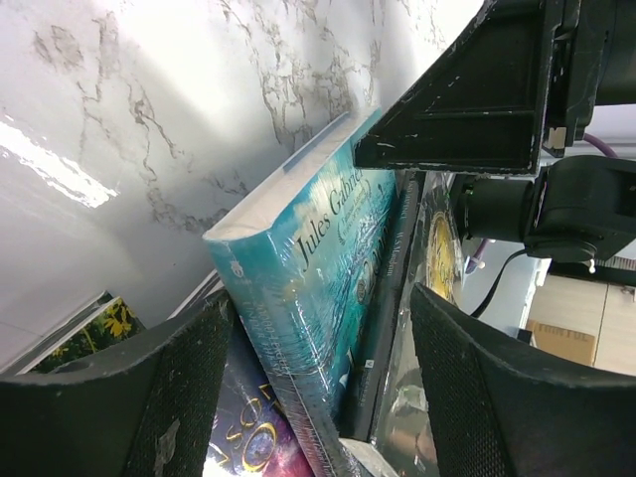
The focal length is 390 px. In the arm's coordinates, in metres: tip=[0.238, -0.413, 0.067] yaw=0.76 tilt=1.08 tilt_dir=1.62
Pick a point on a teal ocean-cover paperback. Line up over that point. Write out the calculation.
Teal ocean-cover paperback: pixel (296, 250)
Where the gripper would land: (317, 288)
Gap right in the picture: about -0.012 m
Gap up in the picture: about 0.017 m
Picture right, in the arm's axes = (cos(yaw), sin(yaw)) = (cos(0.76), sin(0.76)) = (0.725, 0.689)
Picture up, in the arm's axes = (-sin(yaw), cos(yaw)) = (-0.689, 0.725)
Move = gap right * picture right + gap up * picture up = -0.012 * (0.725, 0.689) + 0.017 * (-0.689, 0.725) = (-0.020, 0.004) m
Goal = tip + move = (0.238, -0.413) + (-0.020, 0.004) = (0.218, -0.409) m
Distance to move = sqrt((-0.020)^2 + 0.004^2) = 0.02040 m
Lined up before moving (within 0.02 m)? 0.02040 >= 0.02, so no
